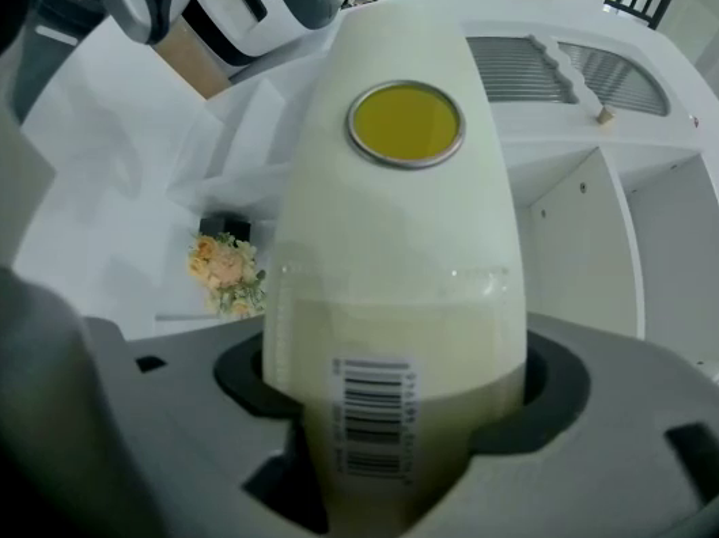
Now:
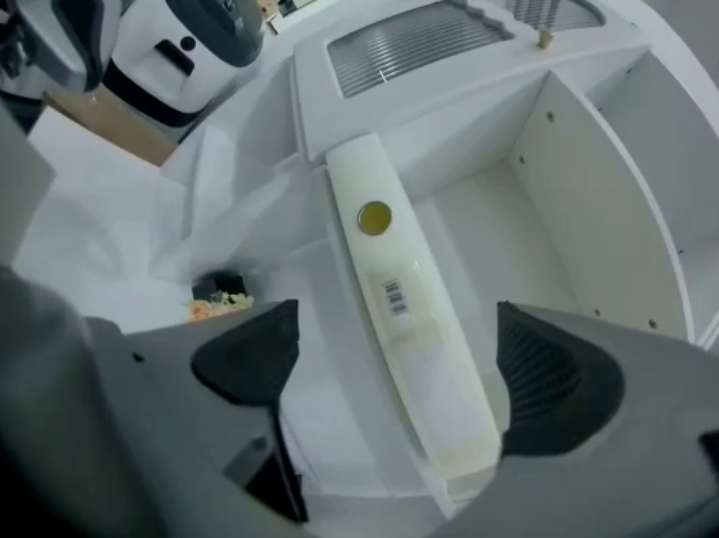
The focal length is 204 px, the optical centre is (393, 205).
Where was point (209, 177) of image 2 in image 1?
[252, 127]
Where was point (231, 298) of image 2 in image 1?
[236, 242]
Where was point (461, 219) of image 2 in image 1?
hidden
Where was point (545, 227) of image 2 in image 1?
[540, 282]
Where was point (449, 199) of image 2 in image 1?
hidden
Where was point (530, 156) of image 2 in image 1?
[551, 213]
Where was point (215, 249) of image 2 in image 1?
[237, 195]
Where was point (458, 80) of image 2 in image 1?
[511, 128]
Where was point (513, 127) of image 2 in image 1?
[545, 181]
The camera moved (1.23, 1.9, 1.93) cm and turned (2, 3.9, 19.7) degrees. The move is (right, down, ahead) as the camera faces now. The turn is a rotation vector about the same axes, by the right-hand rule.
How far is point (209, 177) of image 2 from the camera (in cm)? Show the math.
Same point in image 1: (252, 127)
Lens distortion: too large to triangulate
Depth ≈ 32.5 cm
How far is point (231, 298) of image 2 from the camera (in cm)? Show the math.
Same point in image 1: (236, 242)
Lens distortion: too large to triangulate
Depth ≈ 31.6 cm
